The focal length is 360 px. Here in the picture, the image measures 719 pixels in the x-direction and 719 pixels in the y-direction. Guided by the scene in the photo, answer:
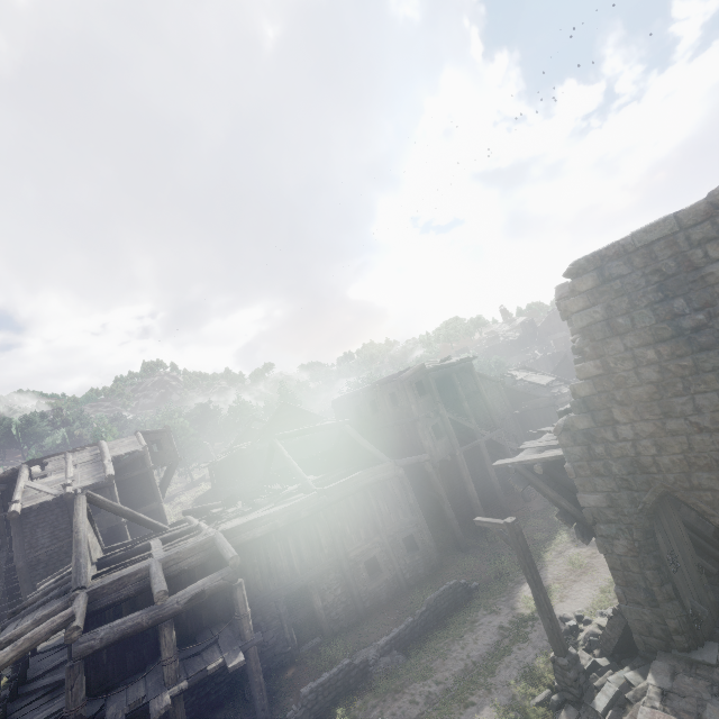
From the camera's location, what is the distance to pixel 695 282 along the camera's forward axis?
7.37 metres

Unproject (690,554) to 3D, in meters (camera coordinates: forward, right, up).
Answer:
(9.34, 8.59, -5.06)

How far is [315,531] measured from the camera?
16.4 metres

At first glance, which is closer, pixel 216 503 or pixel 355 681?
pixel 355 681

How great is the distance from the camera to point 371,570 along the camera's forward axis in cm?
1962

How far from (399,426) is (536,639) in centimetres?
1274

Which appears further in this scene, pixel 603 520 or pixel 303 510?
pixel 303 510

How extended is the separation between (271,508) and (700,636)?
1492cm

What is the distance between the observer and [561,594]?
13.7 m

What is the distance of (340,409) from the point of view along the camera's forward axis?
28406 millimetres

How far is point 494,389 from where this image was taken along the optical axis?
30.0 meters

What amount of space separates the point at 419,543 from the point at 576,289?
15.2 metres

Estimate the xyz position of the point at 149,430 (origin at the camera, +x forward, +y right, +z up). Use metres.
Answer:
(30.16, -17.58, -5.98)

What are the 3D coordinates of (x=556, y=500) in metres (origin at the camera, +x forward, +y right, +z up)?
(10.68, 5.86, -4.19)

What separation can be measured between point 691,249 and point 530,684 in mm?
11964

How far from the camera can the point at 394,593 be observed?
56.5 ft

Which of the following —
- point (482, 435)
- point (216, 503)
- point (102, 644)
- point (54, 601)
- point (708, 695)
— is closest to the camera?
point (708, 695)

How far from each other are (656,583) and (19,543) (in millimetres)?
29923

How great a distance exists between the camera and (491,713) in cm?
958

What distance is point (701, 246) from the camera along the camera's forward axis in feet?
23.7

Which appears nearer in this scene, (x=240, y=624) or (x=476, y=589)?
(x=240, y=624)

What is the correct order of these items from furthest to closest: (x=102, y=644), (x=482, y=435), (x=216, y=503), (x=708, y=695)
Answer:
1. (x=482, y=435)
2. (x=216, y=503)
3. (x=102, y=644)
4. (x=708, y=695)

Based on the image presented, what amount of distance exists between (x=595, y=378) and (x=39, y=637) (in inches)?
649
